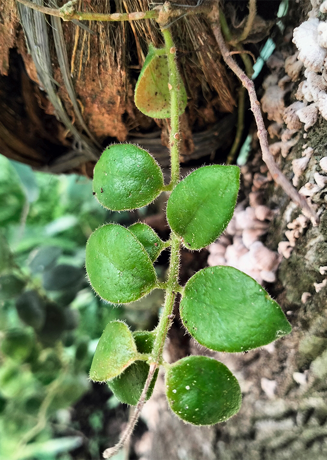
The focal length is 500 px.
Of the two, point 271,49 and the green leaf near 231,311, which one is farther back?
point 271,49
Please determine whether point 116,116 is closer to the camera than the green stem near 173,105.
no
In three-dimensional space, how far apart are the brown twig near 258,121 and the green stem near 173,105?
0.029 m
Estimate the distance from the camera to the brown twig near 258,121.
0.122 m
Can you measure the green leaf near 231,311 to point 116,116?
0.088 m
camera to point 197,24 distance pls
0.145 m
